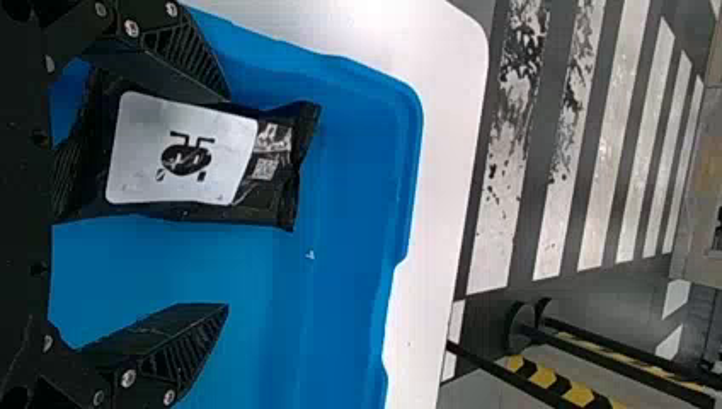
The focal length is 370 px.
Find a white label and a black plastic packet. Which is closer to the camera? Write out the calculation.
White label: pixel (184, 144), depth ≈ 18.7 cm
Black plastic packet: pixel (264, 205), depth ≈ 22.6 cm
Compare the depths: 18.7 < 22.6
Closer to the camera: white label
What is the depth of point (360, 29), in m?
0.299
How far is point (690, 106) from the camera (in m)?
4.377
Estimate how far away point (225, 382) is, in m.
0.266
